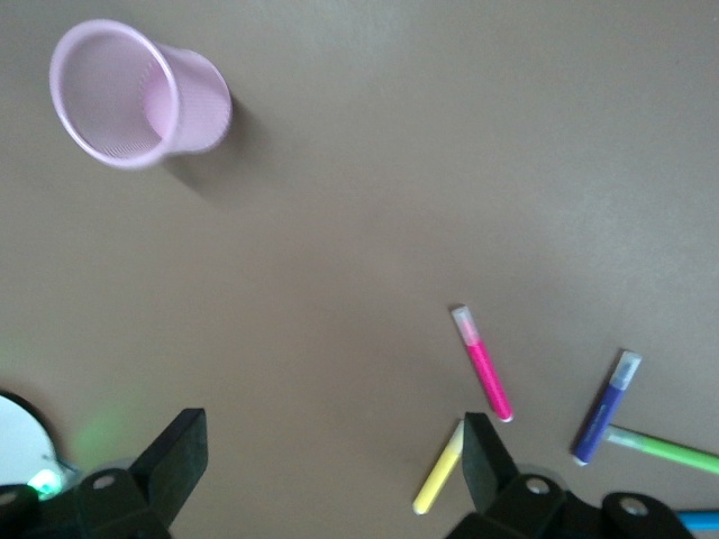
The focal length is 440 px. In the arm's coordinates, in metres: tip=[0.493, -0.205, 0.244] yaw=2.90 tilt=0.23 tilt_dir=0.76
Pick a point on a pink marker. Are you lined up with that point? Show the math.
Pink marker: pixel (485, 371)
Where the gripper would land: (384, 265)
Offset right in the picture: about 0.098 m
Offset up in the picture: about -0.105 m
Picture right, in the arm's axes = (cos(yaw), sin(yaw)) = (cos(2.90), sin(2.90)) = (-0.971, 0.239)
Picture up, in the arm's axes = (-sin(yaw), cos(yaw)) = (-0.239, -0.971)
Move = offset right * picture right + offset up * picture up = 0.098 * (-0.971, 0.239) + (-0.105) * (-0.239, -0.971) = (-0.070, 0.125) m
Goal = tip + move = (0.493, -0.205) + (-0.070, 0.125) = (0.423, -0.080) m
Length of the move = sqrt((-0.070)^2 + 0.125^2) = 0.143 m
Lined up (within 0.02 m)? 0.143 >= 0.02, so no
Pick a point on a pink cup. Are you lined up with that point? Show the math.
Pink cup: pixel (135, 96)
Where the gripper would land: (384, 265)
Offset right in the picture: about -0.207 m
Offset up in the picture: about 0.152 m
Picture right, in the arm's axes = (cos(yaw), sin(yaw)) = (cos(2.90), sin(2.90)) = (-0.971, 0.239)
Picture up, in the arm's axes = (-sin(yaw), cos(yaw)) = (-0.239, -0.971)
Move = offset right * picture right + offset up * picture up = -0.207 * (-0.971, 0.239) + 0.152 * (-0.239, -0.971) = (0.165, -0.197) m
Goal = tip + move = (0.493, -0.205) + (0.165, -0.197) = (0.658, -0.402) m
Length of the move = sqrt(0.165^2 + (-0.197)^2) = 0.257 m
Lined up (within 0.02 m)? 0.257 >= 0.02, so no
